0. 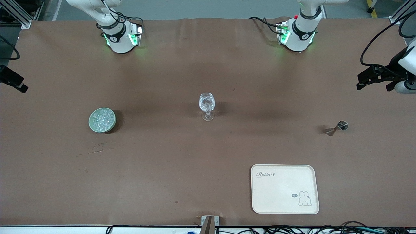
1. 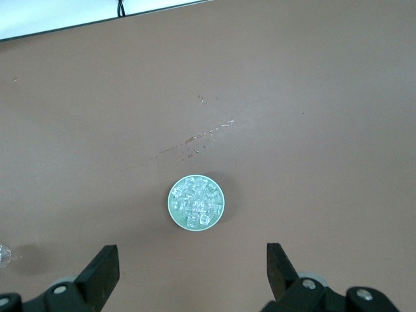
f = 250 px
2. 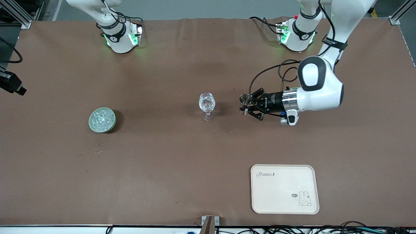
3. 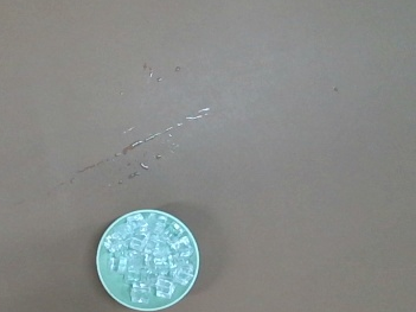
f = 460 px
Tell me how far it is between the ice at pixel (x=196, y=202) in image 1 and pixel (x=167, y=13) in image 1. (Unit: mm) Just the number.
480
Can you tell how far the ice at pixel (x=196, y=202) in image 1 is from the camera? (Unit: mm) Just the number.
615
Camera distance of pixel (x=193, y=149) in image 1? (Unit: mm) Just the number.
642
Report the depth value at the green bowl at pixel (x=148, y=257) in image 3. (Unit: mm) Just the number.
609
